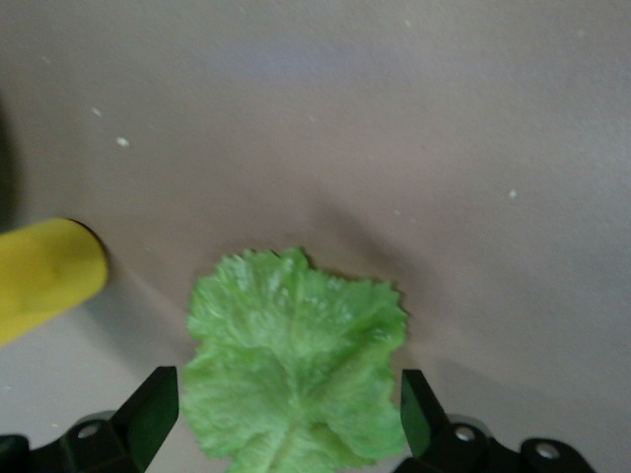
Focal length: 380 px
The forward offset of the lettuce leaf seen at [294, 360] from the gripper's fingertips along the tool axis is 0.012 meters.
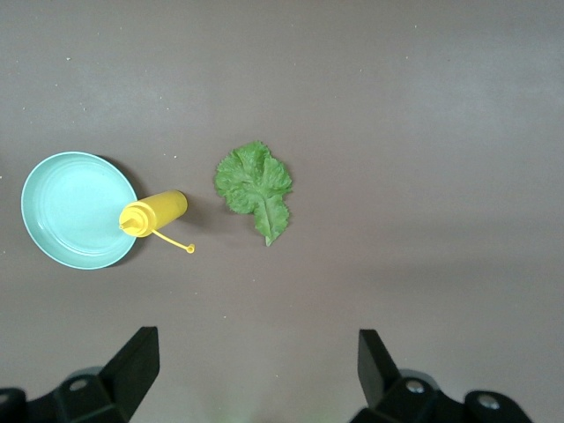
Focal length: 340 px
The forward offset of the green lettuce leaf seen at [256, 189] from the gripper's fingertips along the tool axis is 0.401 meters.
